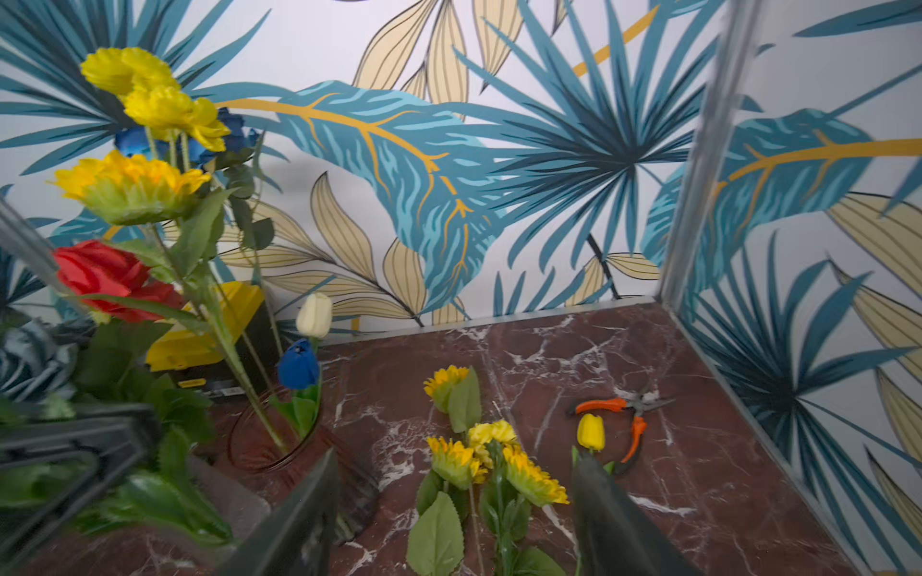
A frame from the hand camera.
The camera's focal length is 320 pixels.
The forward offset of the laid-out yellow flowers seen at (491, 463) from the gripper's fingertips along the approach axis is 240 mm.
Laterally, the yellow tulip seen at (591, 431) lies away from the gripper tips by 197 mm right.
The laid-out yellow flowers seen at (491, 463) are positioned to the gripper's right.
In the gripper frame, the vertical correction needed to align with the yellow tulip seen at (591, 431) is 297 mm down.
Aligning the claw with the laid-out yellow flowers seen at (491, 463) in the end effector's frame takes 52 mm right and 326 mm down.
